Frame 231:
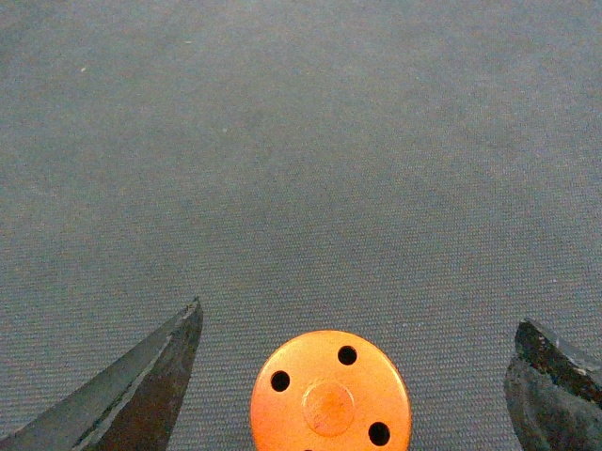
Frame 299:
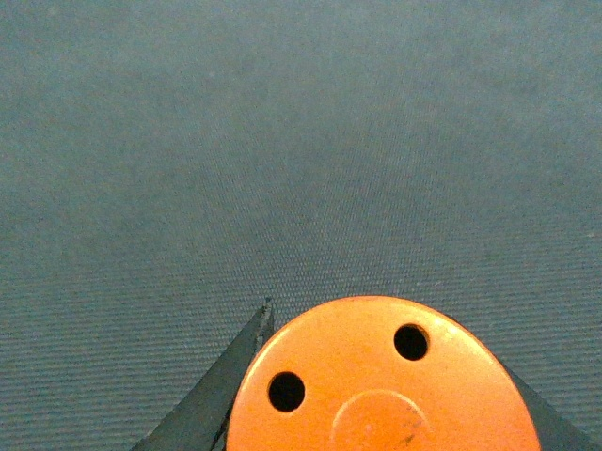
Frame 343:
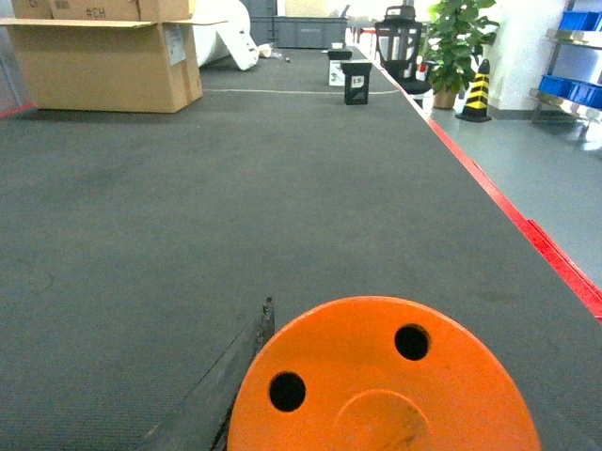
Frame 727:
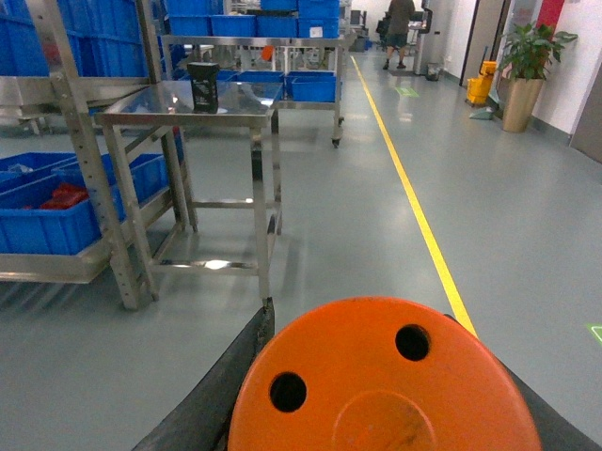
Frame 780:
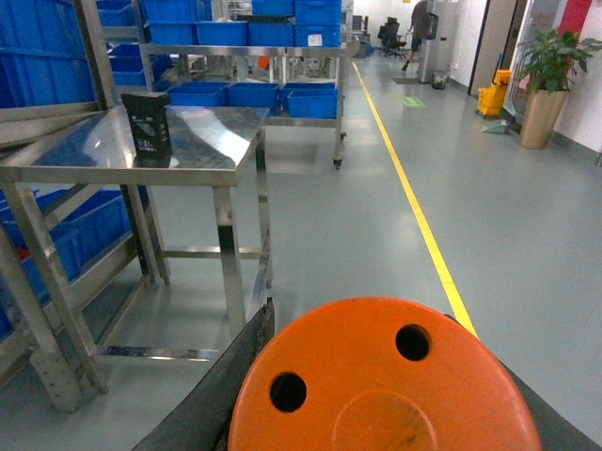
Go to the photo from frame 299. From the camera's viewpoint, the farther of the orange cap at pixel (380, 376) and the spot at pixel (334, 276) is the spot at pixel (334, 276).
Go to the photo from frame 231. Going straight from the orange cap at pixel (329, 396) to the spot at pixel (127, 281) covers 166 mm.
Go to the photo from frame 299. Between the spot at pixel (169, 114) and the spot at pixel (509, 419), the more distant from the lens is the spot at pixel (169, 114).
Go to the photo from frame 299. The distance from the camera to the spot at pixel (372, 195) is 212 mm.
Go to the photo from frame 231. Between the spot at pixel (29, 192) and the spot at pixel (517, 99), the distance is 384 mm.
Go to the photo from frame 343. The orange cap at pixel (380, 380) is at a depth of 70 mm.
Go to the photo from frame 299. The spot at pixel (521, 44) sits 293 mm from the camera.
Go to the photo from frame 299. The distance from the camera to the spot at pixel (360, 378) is 66 mm.
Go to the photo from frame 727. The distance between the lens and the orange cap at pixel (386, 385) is 70 mm.
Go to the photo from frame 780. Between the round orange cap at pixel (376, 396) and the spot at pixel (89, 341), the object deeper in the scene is the spot at pixel (89, 341).
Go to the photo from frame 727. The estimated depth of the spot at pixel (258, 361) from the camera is 72 mm.
